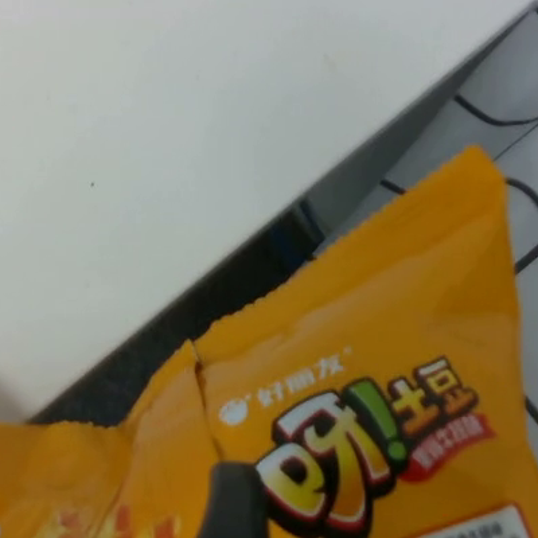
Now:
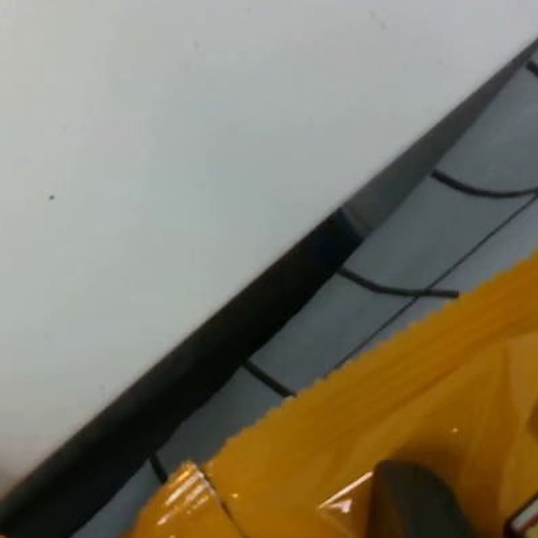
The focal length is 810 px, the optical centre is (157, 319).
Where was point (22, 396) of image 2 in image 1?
[69, 329]
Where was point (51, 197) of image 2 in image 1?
[94, 185]
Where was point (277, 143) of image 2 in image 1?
[262, 149]
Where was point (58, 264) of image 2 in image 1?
[98, 234]
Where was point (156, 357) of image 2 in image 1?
[169, 303]
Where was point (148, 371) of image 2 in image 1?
[163, 315]
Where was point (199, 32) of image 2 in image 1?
[205, 68]
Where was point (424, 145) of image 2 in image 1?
[373, 156]
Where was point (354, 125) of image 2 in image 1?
[319, 138]
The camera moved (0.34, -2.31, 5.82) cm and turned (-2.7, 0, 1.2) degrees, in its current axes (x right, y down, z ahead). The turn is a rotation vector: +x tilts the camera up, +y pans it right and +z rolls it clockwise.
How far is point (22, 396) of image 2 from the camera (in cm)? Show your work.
In image 1: (69, 329)
Lens distortion: small
Without the rotation = (69, 329) rotated by (2.7, 0, -1.2) degrees = (69, 293)
Shift in y = 293 - 396 = -103 px
Pixels from centre = 293 - 319 = -26 px
Depth = (focal length * move down - pixels from centre * move ahead) / shift = (810 * (-2.31) - (-26) * 5.82) / (-103) = (-1871.1 - (-151.32)) / (-103) = -1719.78 / (-103) = 16.7 cm
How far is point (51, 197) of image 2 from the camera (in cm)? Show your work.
In image 1: (94, 185)
Lens distortion: small
Without the rotation = (94, 185) rotated by (2.7, 0, -1.2) degrees = (90, 147)
Shift in y = 147 - 197 = -50 px
Pixels from centre = 147 - 319 = -172 px
Depth = (focal length * move down - pixels from centre * move ahead) / shift = (810 * (-2.31) - (-172) * 5.82) / (-50) = (-1871.1 - (-1001.04)) / (-50) = -870.06 / (-50) = 17.4 cm
